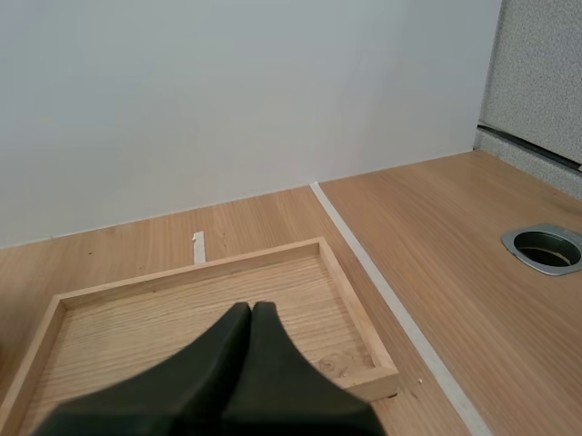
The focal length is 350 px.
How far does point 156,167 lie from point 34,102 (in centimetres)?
13.7

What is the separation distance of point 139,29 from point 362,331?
357 mm

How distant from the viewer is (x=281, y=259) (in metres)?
0.35

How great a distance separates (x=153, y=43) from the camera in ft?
1.19

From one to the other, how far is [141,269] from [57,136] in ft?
0.57

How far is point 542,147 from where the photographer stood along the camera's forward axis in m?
0.45

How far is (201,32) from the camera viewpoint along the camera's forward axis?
1.210 ft

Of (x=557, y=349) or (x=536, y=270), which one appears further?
(x=536, y=270)

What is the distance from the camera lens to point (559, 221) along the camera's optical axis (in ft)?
1.26

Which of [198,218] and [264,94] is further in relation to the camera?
[198,218]

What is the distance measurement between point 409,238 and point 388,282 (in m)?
0.07

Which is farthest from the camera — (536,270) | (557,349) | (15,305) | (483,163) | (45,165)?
(483,163)

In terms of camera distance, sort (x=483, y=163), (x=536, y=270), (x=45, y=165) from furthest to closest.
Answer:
1. (x=483, y=163)
2. (x=45, y=165)
3. (x=536, y=270)

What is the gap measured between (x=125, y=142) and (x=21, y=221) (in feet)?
0.55

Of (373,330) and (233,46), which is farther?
(233,46)

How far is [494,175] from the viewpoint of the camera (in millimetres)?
476

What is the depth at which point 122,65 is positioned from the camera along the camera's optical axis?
1.200 ft

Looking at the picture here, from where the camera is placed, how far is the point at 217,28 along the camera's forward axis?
0.37m

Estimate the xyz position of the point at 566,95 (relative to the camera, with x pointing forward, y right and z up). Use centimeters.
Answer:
(40.5, 31.7, 14.6)

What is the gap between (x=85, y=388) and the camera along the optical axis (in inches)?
10.24

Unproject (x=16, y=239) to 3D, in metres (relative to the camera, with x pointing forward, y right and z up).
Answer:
(0.442, -0.350, -0.023)

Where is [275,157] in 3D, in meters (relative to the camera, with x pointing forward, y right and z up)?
(0.470, -0.023, 0.085)

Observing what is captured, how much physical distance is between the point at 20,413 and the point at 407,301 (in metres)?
0.30
